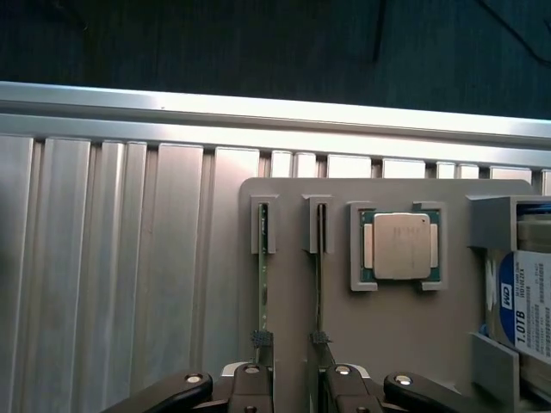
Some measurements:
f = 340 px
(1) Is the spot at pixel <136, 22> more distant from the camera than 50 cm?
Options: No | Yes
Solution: Yes
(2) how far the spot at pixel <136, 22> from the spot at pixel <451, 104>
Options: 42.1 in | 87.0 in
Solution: 42.1 in
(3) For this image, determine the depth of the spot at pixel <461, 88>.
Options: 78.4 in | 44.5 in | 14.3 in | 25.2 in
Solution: 44.5 in
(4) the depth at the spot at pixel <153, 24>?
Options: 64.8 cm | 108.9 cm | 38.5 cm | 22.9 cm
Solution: 108.9 cm
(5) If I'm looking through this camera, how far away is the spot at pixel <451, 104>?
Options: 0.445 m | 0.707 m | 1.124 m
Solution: 1.124 m
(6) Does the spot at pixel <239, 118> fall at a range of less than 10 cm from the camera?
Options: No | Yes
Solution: No
